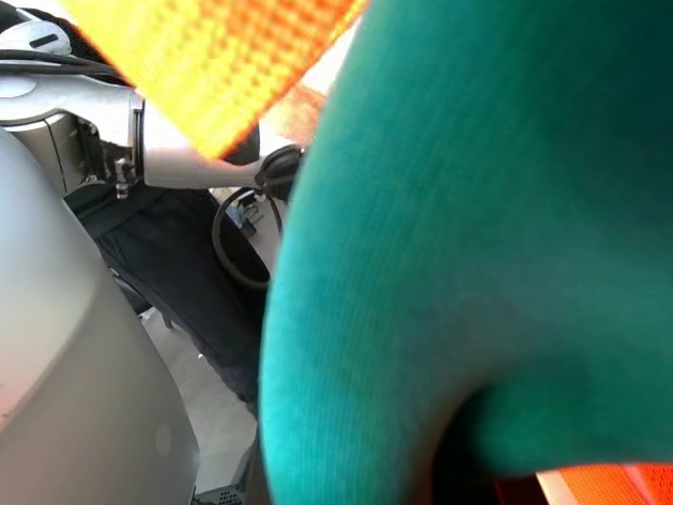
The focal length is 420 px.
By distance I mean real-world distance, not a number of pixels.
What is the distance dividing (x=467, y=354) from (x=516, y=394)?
0.011m

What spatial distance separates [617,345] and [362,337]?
0.036 metres

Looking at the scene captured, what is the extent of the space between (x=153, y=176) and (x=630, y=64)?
30.7cm

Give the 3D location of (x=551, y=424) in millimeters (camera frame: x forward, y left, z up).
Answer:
(62, -32, -25)

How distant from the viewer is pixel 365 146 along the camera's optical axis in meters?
0.047

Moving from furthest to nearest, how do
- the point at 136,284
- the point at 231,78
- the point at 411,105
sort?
the point at 136,284, the point at 231,78, the point at 411,105

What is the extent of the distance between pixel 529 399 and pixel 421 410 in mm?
17

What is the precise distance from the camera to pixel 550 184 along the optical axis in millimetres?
50

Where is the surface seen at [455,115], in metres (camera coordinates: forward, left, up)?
(0.047, -0.013, 0.015)

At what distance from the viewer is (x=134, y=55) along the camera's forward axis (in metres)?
0.077

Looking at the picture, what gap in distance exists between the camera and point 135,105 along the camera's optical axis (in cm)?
28.2

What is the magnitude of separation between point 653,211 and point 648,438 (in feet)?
0.112

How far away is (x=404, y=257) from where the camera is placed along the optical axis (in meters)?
0.051

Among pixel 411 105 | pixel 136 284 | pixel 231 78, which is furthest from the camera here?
pixel 136 284

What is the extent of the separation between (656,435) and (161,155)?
304mm

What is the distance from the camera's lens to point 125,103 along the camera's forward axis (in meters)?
0.279

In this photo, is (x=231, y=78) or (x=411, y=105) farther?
(x=231, y=78)

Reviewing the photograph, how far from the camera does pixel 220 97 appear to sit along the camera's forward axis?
0.257 feet

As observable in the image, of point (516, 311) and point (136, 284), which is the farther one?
point (136, 284)

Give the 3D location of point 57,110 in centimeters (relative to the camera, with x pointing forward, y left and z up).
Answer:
(25.4, 17.2, 8.8)

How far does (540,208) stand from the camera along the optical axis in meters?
0.051

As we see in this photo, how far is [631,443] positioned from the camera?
62mm
